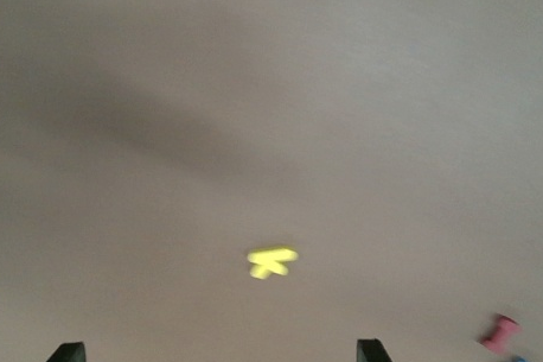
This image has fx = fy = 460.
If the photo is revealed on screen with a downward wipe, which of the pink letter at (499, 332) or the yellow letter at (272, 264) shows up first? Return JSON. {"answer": "the yellow letter"}
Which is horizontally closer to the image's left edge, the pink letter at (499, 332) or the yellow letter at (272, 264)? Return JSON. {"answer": "the yellow letter"}
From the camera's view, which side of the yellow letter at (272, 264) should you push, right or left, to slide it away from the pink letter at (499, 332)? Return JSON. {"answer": "right"}
